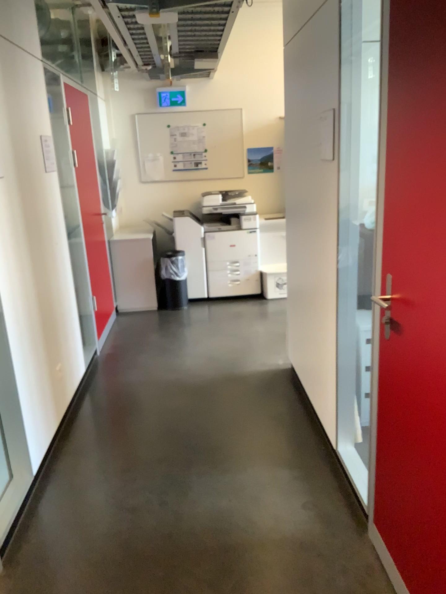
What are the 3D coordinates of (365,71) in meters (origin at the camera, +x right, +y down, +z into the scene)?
(0.55, -0.85, 1.93)

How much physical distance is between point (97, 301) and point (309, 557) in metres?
2.77

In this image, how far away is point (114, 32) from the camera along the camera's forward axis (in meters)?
3.21

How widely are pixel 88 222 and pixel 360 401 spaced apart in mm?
2812

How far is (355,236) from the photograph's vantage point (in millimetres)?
2207

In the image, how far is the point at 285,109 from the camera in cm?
267

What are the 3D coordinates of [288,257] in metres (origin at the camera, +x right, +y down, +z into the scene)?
(0.41, -0.20, 3.06)

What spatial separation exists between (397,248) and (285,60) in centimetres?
154

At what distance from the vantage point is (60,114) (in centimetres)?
329

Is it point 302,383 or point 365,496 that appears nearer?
point 365,496

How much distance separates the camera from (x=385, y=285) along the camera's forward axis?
5.31 feet

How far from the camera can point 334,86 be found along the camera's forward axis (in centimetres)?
220

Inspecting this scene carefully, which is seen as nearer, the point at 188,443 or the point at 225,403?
the point at 188,443

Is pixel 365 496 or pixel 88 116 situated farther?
pixel 88 116

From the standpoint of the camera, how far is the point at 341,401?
7.84 feet

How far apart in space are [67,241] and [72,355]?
747 mm

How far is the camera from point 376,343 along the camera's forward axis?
5.87 feet

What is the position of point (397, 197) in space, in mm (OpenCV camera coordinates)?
(515, -274, 1466)

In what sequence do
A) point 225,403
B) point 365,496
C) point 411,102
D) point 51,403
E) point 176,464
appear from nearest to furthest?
point 411,102, point 365,496, point 176,464, point 51,403, point 225,403

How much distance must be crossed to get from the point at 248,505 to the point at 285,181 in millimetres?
1712

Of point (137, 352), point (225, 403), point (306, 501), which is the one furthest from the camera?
point (137, 352)

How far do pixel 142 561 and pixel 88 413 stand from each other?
1.32 metres

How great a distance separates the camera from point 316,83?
2477mm
